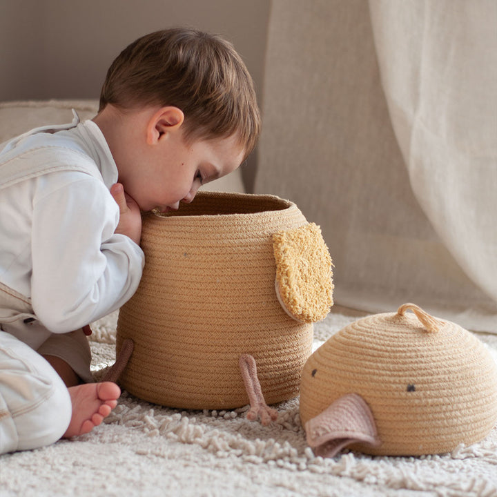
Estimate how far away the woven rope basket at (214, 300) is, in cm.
146.6
